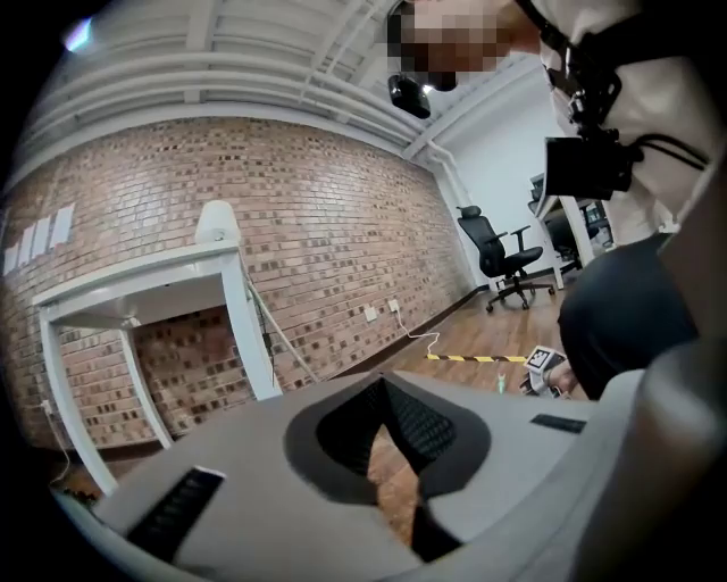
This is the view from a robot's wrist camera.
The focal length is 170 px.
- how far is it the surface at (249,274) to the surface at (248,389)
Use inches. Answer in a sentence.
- The distance from the surface at (249,274) to the surface at (248,389) is 25.5 in.
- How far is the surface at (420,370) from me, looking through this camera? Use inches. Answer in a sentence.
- In camera coordinates, the surface at (420,370) has a depth of 37.5 in.
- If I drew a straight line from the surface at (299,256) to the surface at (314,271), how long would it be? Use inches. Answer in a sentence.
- Going straight from the surface at (299,256) to the surface at (314,271) covers 5.5 in.
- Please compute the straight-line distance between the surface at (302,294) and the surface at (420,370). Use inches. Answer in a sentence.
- The vector from the surface at (302,294) to the surface at (420,370) has a length of 34.0 in.
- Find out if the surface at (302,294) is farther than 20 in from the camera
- Yes
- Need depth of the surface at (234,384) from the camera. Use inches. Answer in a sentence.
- The distance from the camera to the surface at (234,384) is 27.6 in.
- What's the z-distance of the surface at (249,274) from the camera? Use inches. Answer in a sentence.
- The surface at (249,274) appears at a camera distance of 34.4 in.
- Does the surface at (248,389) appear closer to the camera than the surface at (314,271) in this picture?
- Yes
